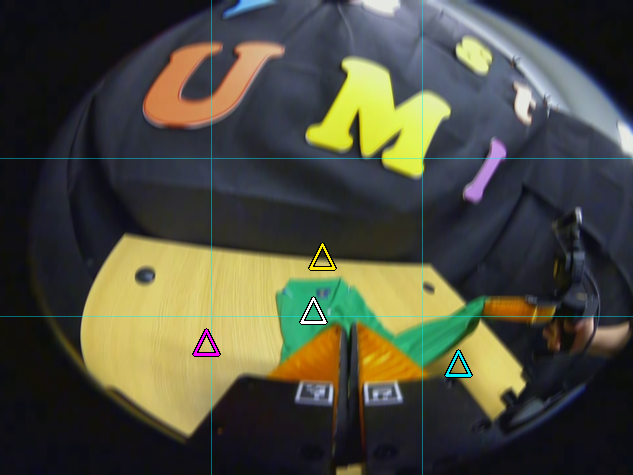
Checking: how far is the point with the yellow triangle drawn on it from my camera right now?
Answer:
roughly 0.608 metres
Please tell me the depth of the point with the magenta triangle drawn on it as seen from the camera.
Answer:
roughly 0.279 metres
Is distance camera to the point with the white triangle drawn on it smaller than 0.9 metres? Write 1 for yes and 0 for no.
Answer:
1
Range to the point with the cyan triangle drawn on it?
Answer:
roughly 0.322 metres
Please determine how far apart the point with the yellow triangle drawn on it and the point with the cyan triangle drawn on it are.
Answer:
roughly 0.496 metres
